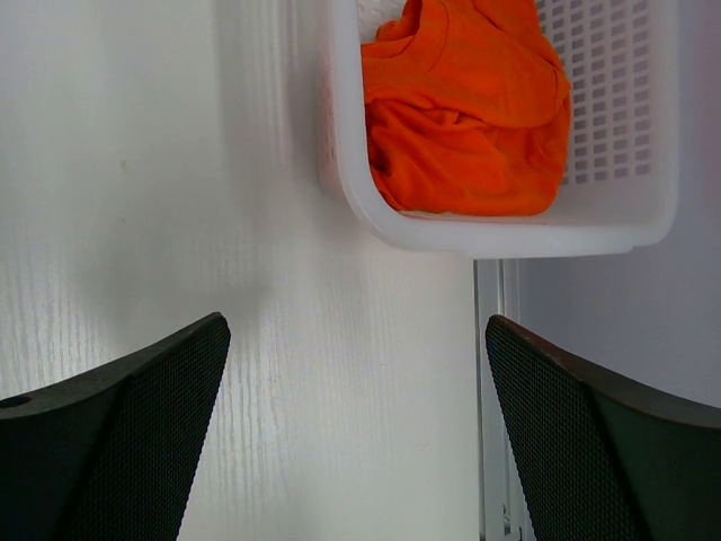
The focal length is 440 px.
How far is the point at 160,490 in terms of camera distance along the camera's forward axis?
101 mm

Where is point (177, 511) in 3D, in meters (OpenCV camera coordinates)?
(-0.047, 0.061, 0.111)

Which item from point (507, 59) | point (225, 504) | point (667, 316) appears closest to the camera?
point (225, 504)

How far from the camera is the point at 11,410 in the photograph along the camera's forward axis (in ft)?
0.232

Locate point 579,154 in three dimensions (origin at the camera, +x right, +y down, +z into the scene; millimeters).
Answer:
(169, -89, 340)

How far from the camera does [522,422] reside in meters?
0.118

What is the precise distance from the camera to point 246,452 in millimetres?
256

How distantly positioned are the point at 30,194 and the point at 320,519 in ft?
0.803

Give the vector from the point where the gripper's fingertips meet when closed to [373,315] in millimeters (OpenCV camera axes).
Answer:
(10, 12, 148)

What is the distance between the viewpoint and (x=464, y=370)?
33.5 cm

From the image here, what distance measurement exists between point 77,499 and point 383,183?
7.15 inches

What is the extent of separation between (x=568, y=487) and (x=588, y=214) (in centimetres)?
27.3

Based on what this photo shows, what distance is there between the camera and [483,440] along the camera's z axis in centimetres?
34.5

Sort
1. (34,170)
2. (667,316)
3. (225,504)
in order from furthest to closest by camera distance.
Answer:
(667,316), (225,504), (34,170)

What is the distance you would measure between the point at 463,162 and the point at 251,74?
134mm

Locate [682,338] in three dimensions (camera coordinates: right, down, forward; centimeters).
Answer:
(23.0, 4.9, 31.4)

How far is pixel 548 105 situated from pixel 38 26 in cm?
30.5

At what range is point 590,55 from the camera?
332 mm

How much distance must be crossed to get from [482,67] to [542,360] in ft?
0.738

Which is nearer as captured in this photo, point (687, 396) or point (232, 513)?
point (232, 513)

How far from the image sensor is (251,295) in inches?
10.16

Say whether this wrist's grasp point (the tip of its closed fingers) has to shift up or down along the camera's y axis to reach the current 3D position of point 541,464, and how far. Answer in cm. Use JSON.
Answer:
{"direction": "down", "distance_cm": 2.9}

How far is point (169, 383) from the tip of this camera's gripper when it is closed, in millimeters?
63

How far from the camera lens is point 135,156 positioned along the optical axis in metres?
0.229

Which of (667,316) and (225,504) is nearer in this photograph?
(225,504)

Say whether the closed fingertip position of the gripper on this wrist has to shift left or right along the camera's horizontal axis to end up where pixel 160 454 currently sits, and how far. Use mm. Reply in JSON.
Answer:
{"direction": "left", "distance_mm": 44}

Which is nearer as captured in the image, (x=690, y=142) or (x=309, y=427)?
(x=309, y=427)
